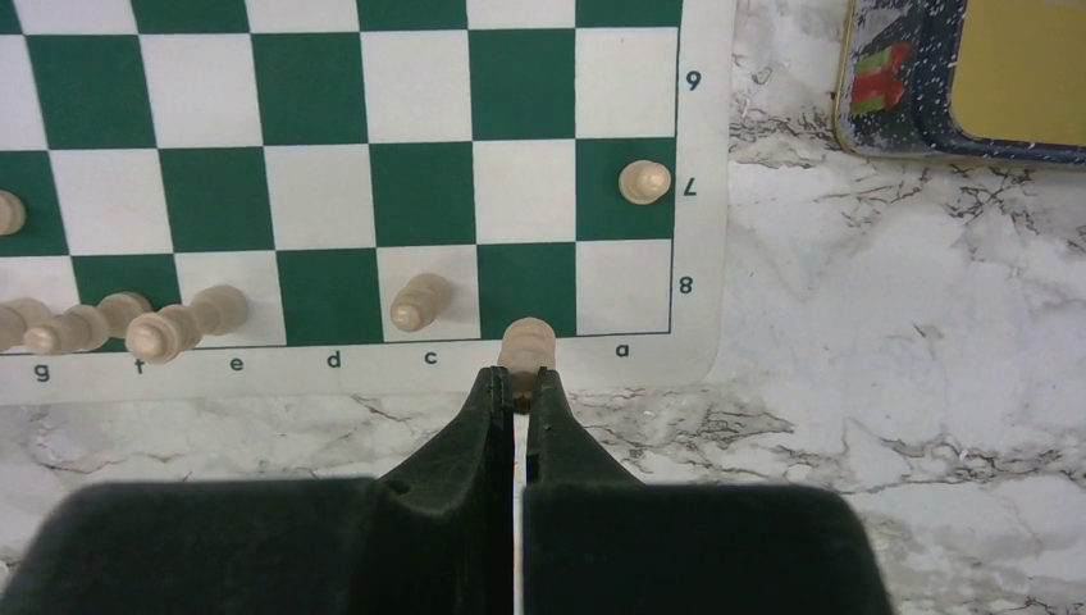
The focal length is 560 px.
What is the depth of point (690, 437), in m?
0.230
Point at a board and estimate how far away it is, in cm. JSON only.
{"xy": [292, 150], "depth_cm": 19.6}
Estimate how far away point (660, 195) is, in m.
0.197
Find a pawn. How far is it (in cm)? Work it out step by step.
Pixel: (168, 329)
Opposite edges: (179, 305), (194, 344)
Size in the image = sqrt((194 - 179)^2 + (344 - 305)^2) = 42 px
Real size ≈ 1.3 cm
Depth = focal length * real size / size in the image = 560 * 1.3 / 42 = 17.3 cm
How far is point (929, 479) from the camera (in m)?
0.241
